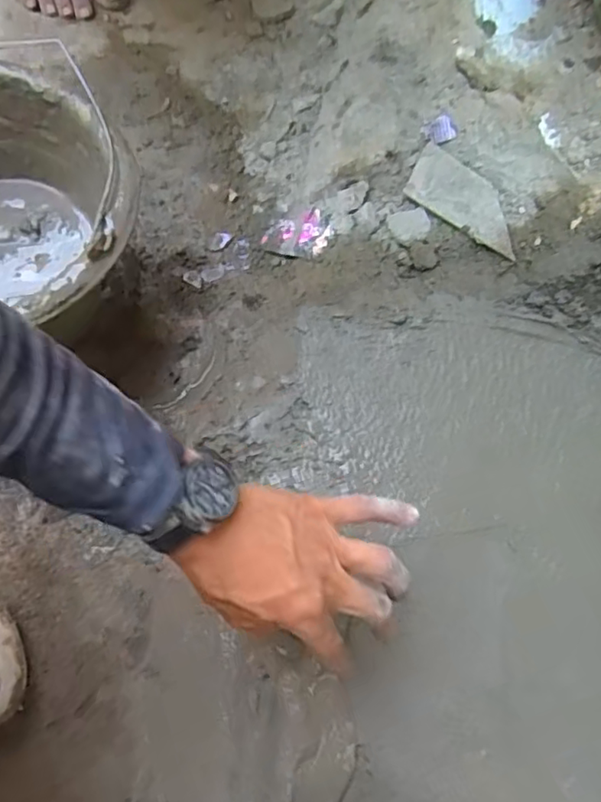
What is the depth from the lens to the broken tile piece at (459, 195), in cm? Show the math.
Edge pixels: (403, 189), (515, 261)
True size across the line of sight ≈ 13.2 cm
Size in the image = √((515 - 403)² + (261 - 189)²) = 133 px
Focal length ≈ 610 px
Depth = focal length × true size / size in the image = 610 × 13.2 / 133 = 60.5 cm
